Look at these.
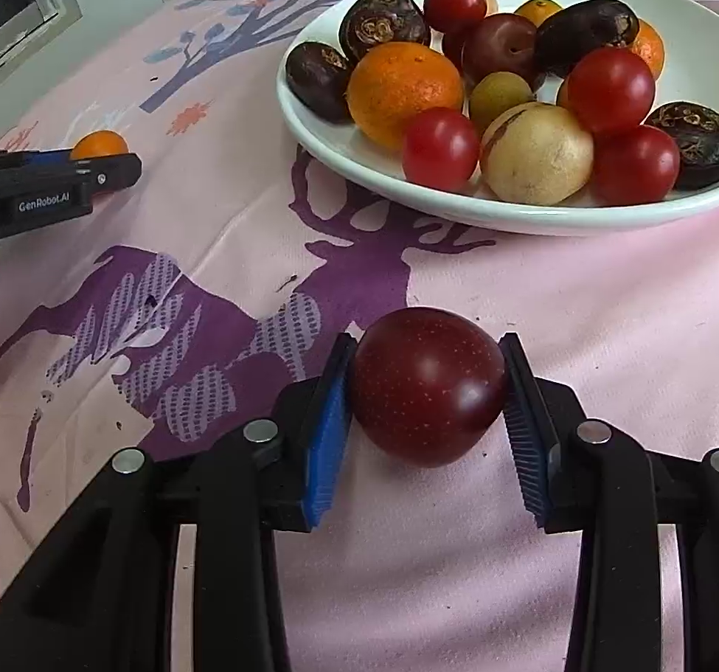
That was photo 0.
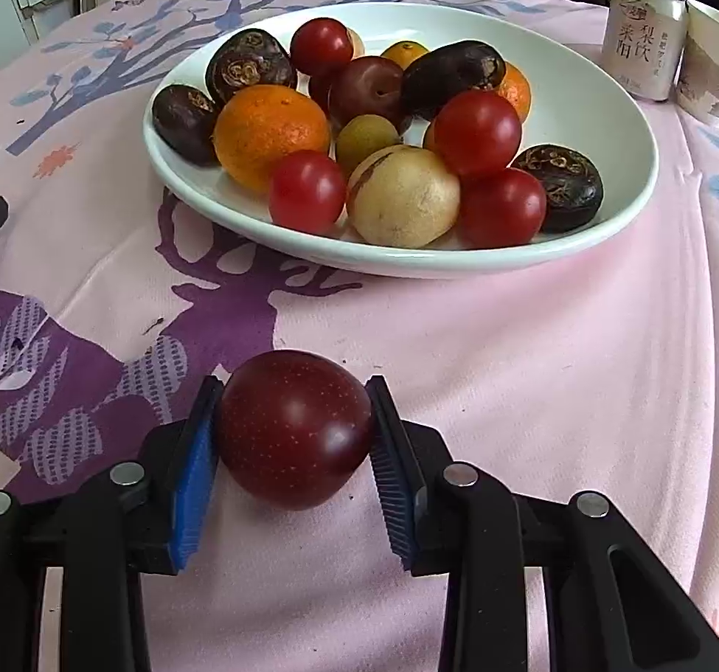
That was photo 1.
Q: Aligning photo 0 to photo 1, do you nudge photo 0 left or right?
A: left
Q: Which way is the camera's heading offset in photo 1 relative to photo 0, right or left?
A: right
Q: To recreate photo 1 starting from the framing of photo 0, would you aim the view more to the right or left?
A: right
